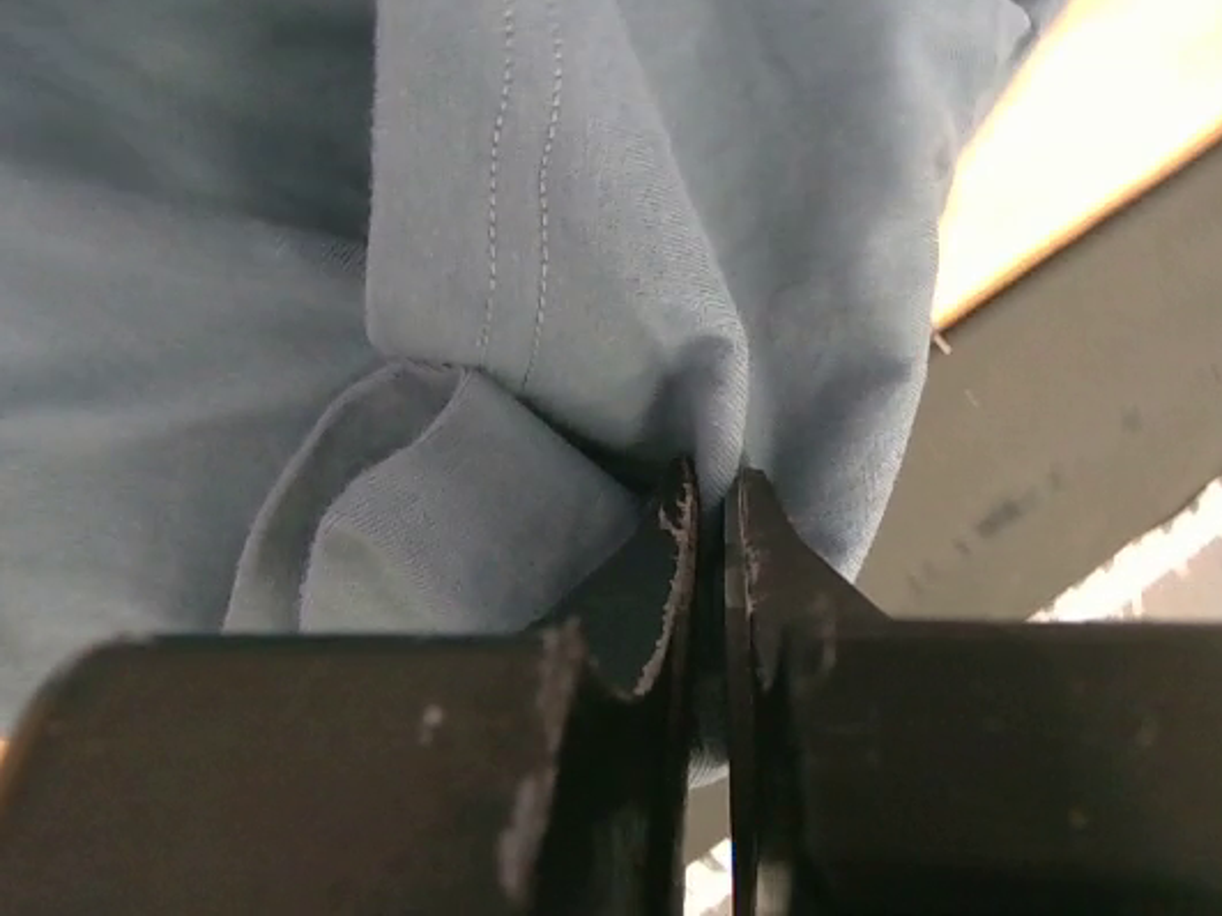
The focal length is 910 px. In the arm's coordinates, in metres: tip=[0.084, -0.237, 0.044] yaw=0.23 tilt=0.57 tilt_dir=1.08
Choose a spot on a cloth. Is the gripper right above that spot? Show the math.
Cloth: pixel (578, 226)
Spot straight below the gripper: (644, 381)
Gap right in the image ≈ -0.017 m
Gap up in the image ≈ 0.042 m
Image right, in the arm's axes = (cos(yaw), sin(yaw)) = (cos(0.23), sin(0.23)) = (0.974, 0.228)
Image up, in the arm's axes = (-sin(yaw), cos(yaw)) = (-0.228, 0.974)
Move = gap right * image right + gap up * image up = -0.017 * (0.974, 0.228) + 0.042 * (-0.228, 0.974) = (-0.026, 0.037) m
New position = tip + move = (0.084, -0.237) + (-0.026, 0.037) = (0.058, -0.200) m
Distance to move = sqrt((-0.026)^2 + 0.037^2) = 0.045 m
Lined up (within 0.02 m)? 0.045 >= 0.02, so no
